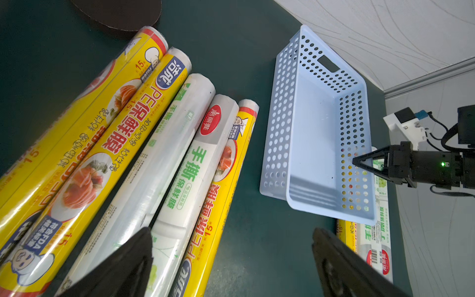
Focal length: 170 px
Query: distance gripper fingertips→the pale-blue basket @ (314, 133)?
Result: Around 391 millimetres.
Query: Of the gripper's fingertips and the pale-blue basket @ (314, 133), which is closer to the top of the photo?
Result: The pale-blue basket @ (314, 133).
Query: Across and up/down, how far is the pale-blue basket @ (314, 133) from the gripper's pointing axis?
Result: 201 millimetres to the right / 82 millimetres down.
